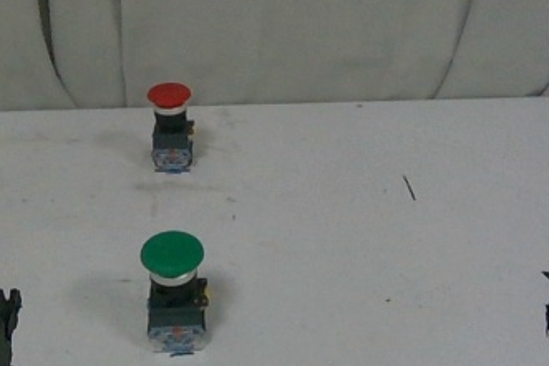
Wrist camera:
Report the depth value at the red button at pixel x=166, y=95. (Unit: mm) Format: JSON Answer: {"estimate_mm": 581}
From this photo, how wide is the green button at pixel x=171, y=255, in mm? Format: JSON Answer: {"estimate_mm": 36}
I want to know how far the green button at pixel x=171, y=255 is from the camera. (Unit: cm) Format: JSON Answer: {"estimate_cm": 39.1}
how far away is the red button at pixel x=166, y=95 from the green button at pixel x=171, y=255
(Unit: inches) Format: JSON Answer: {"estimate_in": 8.6}
